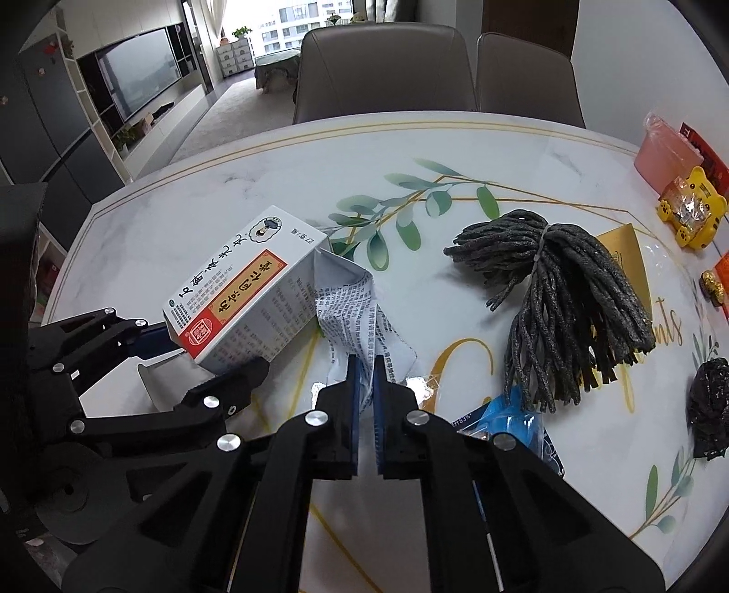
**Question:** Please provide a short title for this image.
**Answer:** Robotic Grippers at a Dining Table

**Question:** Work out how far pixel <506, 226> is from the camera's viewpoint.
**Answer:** 15.5 cm.

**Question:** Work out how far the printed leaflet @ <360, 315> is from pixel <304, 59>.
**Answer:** 62.7 cm.

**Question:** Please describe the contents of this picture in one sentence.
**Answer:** Black robotic grippers are positioned over a white table with a leaf pattern, handling a printed box and a crumpled sheet of printed paper, with a bundle of dark grey strands nearby and a living area in the background.

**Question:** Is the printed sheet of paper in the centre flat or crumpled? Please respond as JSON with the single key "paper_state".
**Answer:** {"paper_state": "crumpled"}

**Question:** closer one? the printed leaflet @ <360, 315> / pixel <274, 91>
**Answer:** The printed leaflet @ <360, 315>.

